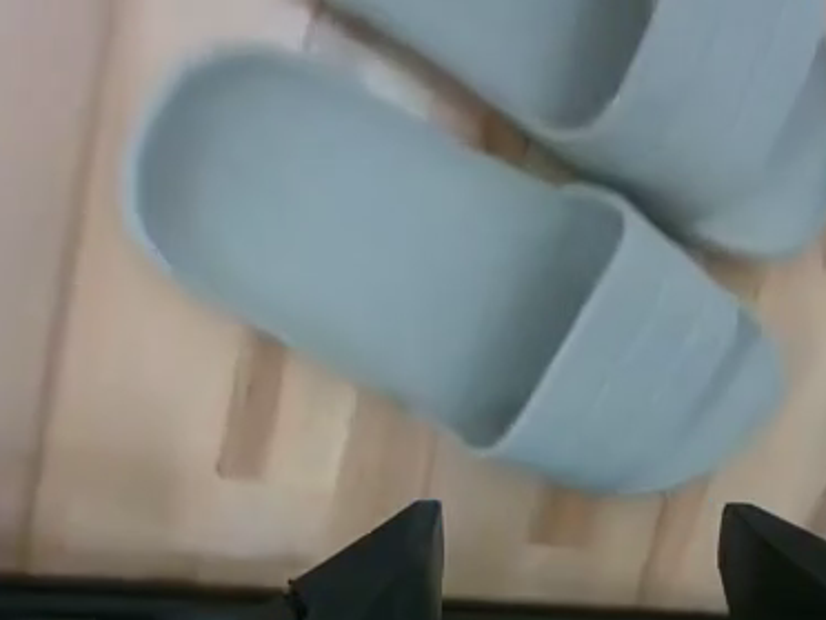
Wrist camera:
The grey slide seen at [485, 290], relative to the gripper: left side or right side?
Left.
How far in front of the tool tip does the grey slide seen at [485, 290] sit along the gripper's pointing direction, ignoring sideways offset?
5.6 inches.
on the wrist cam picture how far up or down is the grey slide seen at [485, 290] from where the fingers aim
0.4 inches up.
